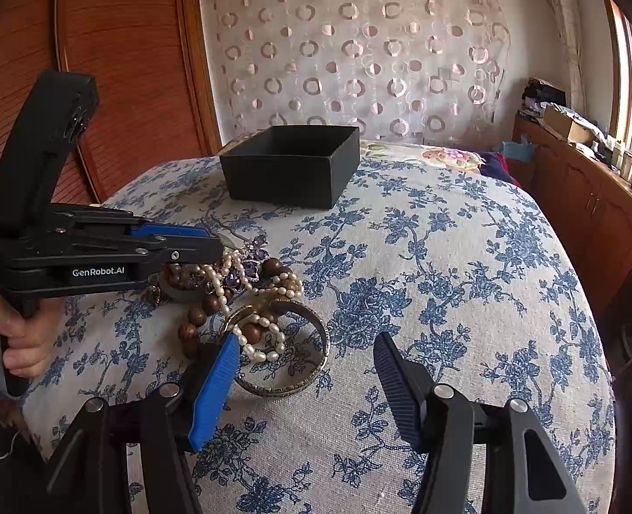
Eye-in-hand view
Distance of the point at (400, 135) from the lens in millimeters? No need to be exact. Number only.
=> 1908
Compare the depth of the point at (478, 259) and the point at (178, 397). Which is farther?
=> point at (478, 259)
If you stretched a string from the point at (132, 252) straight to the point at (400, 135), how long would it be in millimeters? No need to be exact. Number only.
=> 2170
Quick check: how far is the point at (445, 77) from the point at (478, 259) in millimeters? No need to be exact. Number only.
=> 2012
